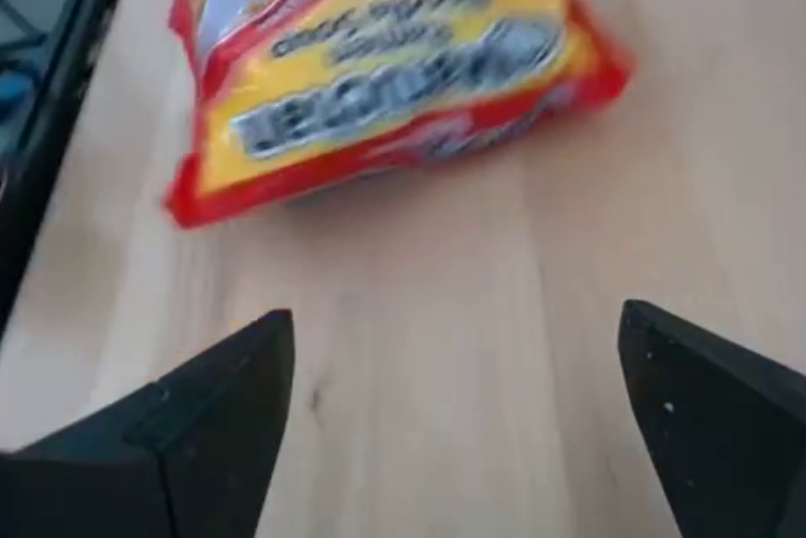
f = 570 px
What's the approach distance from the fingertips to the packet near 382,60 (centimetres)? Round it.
7

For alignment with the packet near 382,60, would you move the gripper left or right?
left

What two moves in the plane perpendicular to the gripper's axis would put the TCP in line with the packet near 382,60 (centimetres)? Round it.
1 left / 5 up

